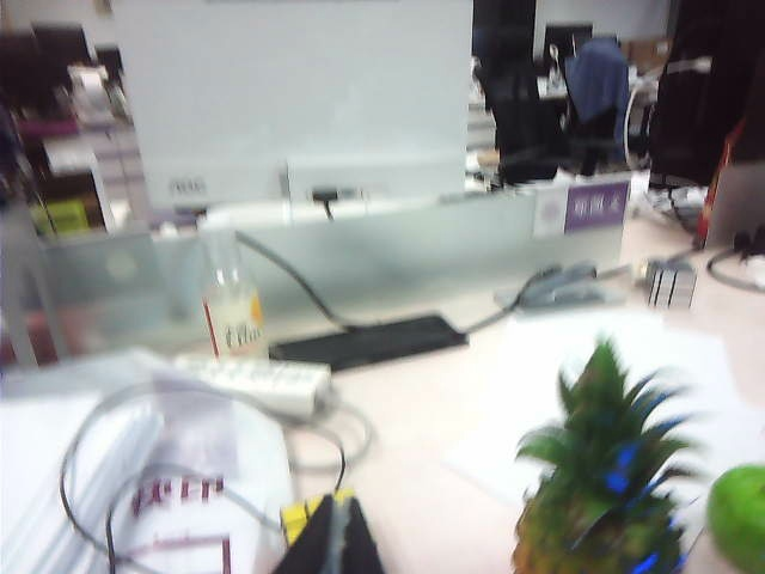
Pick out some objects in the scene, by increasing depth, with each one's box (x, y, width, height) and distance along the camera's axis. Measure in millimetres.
1. pineapple: [513, 342, 180, 232], 285 mm
2. green apple: [708, 465, 57, 109], 397 mm
3. white power strip: [175, 355, 156, 64], 578 mm
4. white paper sheet: [446, 312, 319, 237], 626 mm
5. plastic bottle: [201, 230, 67, 129], 646 mm
6. black power strip: [270, 315, 197, 57], 739 mm
7. whiteboard: [114, 0, 358, 206], 846 mm
8. blue jacket: [565, 38, 65, 104], 3399 mm

